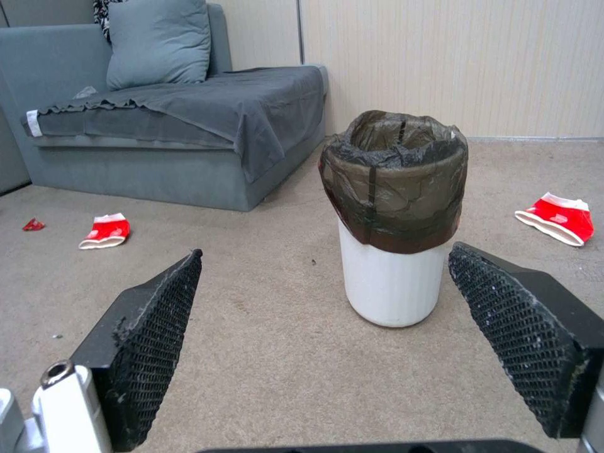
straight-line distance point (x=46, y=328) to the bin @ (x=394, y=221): 78.9 cm
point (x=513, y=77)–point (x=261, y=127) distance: 112.2 cm
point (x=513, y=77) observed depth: 131.6 cm
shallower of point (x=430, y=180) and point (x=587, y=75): point (x=430, y=180)
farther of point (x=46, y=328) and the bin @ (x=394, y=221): point (x=46, y=328)
